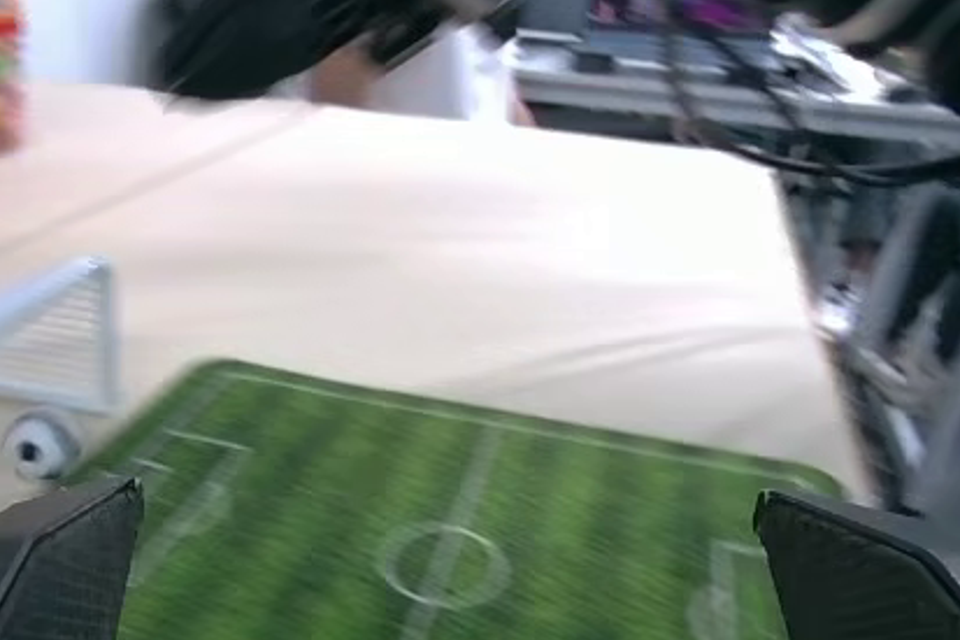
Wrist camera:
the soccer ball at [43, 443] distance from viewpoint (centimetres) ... 27.4
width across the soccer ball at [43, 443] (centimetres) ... 2.1
